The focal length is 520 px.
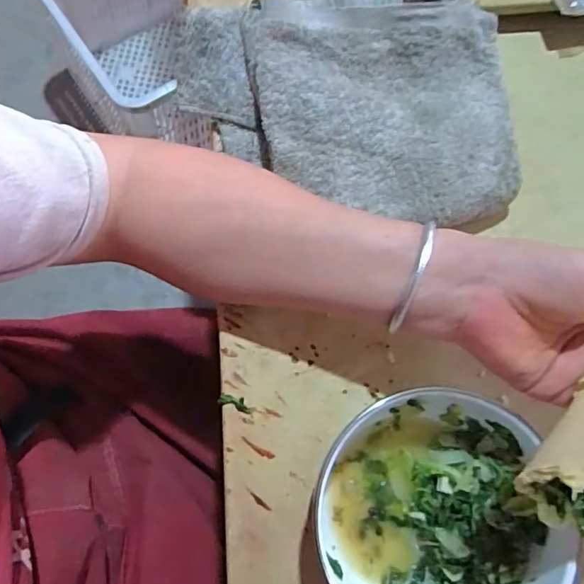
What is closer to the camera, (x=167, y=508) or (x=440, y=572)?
(x=440, y=572)

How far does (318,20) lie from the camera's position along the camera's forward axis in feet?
1.203

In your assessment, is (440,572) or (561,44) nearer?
(440,572)

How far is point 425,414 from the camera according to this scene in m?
0.355

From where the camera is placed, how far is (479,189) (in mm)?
377

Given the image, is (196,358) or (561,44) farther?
(196,358)

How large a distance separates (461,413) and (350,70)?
24.7 cm

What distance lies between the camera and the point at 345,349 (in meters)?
0.373

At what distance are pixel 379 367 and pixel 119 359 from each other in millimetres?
275

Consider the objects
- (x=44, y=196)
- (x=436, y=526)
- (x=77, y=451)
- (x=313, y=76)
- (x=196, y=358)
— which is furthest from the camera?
(x=196, y=358)

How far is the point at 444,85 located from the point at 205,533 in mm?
431

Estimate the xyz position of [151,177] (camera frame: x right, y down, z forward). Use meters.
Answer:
(-0.090, -0.072, 0.317)

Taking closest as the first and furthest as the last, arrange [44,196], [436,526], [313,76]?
1. [44,196]
2. [436,526]
3. [313,76]

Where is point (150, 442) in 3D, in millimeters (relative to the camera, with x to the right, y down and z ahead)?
(-138, 146, 487)

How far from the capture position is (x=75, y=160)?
0.290 m

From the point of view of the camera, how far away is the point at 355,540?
336mm

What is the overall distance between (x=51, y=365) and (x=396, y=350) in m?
0.321

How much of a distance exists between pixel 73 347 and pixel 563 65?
507mm

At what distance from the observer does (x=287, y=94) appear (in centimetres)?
36.1

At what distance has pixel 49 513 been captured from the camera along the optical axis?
373mm

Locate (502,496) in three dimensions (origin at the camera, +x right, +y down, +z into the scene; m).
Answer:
(0.125, 0.124, 0.330)

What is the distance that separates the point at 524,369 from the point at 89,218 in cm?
26.5

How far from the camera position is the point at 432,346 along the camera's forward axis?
378 mm
